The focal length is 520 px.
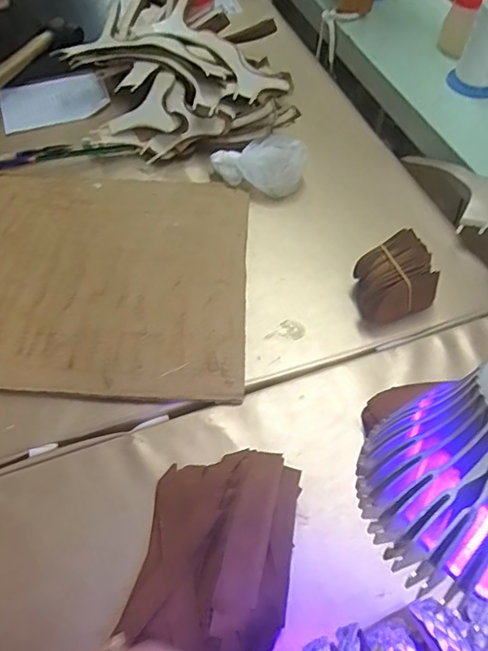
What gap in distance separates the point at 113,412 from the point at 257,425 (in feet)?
0.410

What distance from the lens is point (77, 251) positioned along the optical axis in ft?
1.805

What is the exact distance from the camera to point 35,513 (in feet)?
1.267

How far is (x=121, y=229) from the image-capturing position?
1.872 feet

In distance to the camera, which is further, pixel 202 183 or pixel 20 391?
pixel 202 183

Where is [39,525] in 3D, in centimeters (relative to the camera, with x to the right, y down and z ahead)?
(-15.2, 14.8, 37.9)

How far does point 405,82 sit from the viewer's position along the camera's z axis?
2.867 ft

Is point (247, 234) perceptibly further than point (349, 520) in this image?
Yes

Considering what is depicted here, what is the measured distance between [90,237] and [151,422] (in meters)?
0.231

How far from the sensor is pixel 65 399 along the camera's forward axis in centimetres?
45.1

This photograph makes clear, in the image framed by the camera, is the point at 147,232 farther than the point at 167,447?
Yes

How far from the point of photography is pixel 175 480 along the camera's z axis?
1.303 ft

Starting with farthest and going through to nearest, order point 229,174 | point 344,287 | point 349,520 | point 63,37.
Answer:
point 63,37 > point 229,174 > point 344,287 > point 349,520

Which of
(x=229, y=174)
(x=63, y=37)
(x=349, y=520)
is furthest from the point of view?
(x=63, y=37)

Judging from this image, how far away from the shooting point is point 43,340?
0.481 meters

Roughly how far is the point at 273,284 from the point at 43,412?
0.248 metres

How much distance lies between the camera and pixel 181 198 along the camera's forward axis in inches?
23.68

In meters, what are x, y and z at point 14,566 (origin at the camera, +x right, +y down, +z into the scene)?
(-0.160, 0.169, 0.356)

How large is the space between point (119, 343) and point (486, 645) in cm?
35.5

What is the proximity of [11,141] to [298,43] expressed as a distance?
39.5 centimetres

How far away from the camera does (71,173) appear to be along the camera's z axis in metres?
0.618

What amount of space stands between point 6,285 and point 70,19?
1.543 feet

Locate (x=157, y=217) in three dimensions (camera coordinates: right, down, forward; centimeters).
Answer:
(-9.5, -11.9, 58.3)
